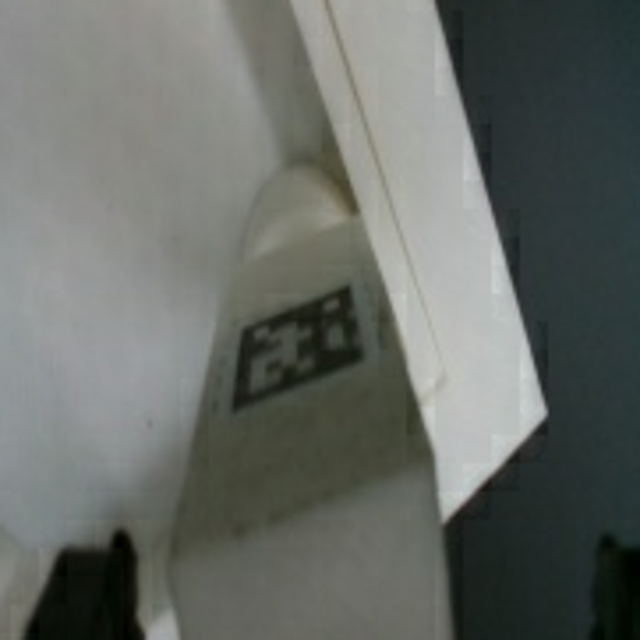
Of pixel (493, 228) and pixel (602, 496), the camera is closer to pixel (493, 228).
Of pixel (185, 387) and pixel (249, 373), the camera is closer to pixel (249, 373).
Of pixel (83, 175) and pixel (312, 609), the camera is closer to pixel (312, 609).
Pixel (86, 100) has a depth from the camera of 15 centimetres.
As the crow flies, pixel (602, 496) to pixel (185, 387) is 14 centimetres.
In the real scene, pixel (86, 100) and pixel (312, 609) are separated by 11 centimetres, point to point.
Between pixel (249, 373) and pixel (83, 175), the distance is 8 centimetres.
